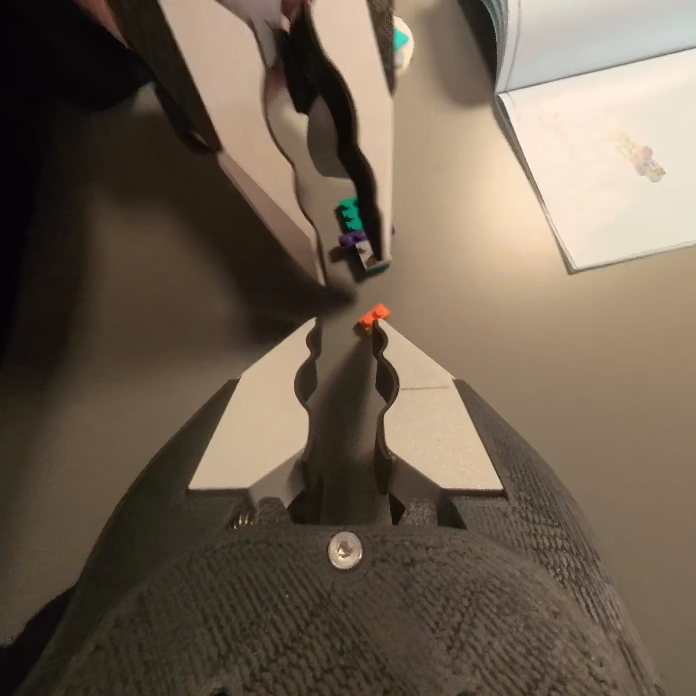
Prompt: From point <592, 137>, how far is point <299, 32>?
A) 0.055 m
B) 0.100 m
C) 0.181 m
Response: C)

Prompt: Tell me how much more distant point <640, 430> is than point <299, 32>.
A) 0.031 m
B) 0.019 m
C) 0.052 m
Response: A)

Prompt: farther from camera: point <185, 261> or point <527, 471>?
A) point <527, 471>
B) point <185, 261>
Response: B)

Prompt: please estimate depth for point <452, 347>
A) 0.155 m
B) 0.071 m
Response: A)

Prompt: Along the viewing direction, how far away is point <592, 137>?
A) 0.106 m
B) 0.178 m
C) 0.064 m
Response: B)

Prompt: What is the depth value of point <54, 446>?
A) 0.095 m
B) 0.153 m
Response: B)

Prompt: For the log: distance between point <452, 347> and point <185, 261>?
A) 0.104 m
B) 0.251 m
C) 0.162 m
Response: C)

